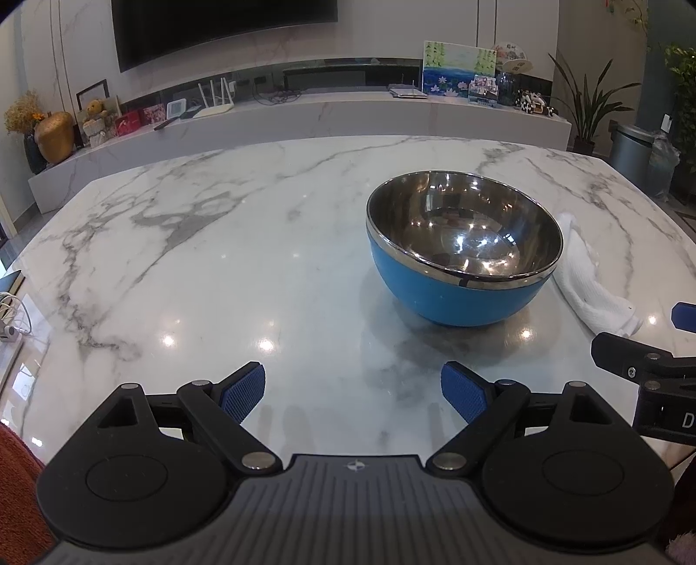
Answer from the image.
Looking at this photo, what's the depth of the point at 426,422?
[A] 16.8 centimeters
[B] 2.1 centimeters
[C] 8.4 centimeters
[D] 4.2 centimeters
[A]
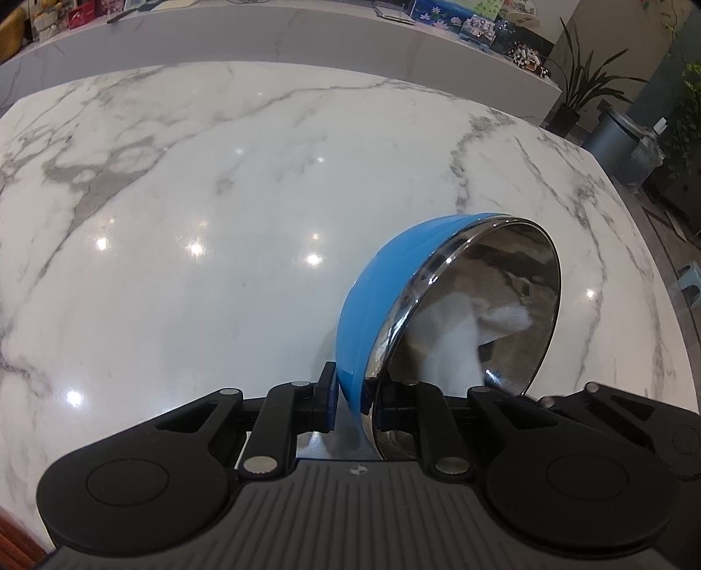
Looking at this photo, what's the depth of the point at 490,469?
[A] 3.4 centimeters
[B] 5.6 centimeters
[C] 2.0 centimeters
[B]
